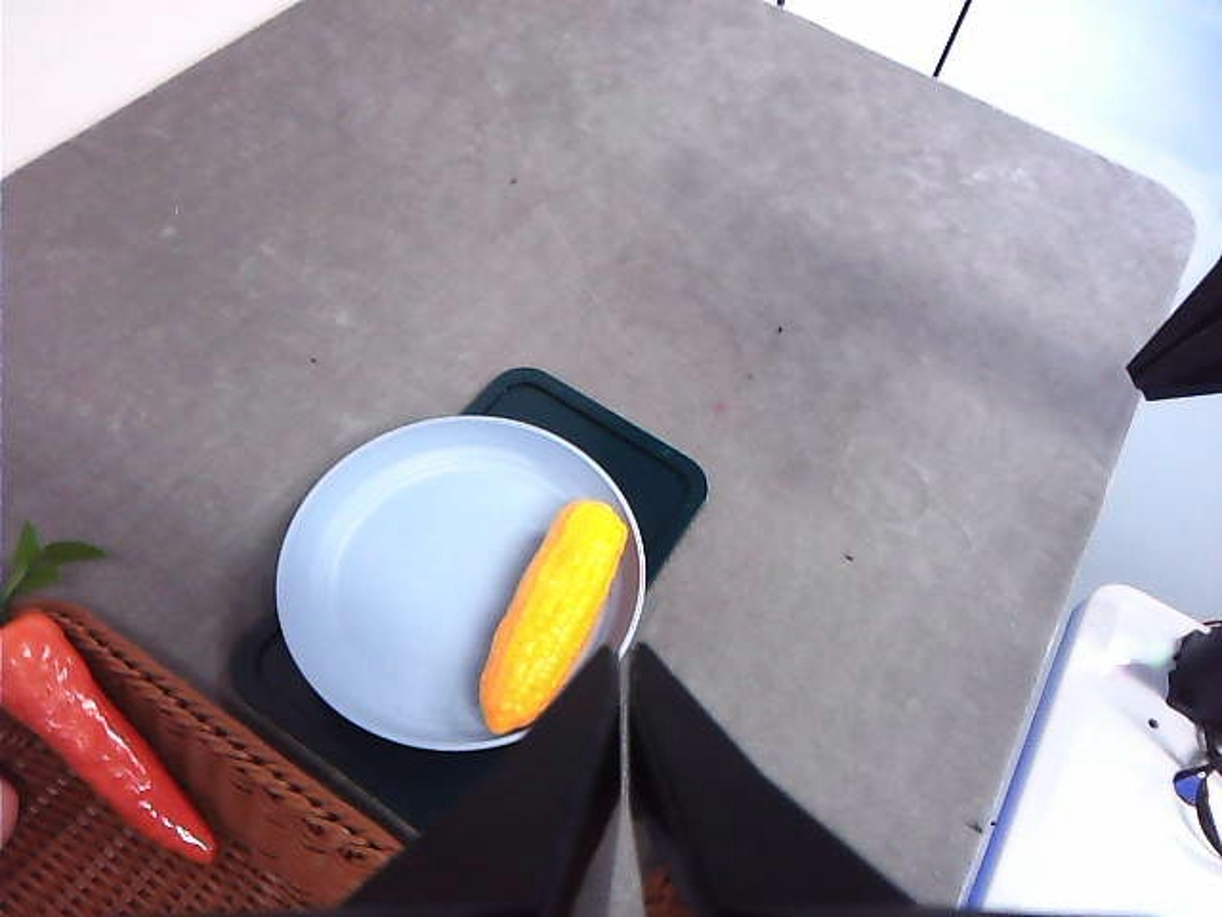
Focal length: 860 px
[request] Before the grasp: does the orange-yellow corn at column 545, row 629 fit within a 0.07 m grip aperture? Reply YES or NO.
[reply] YES.
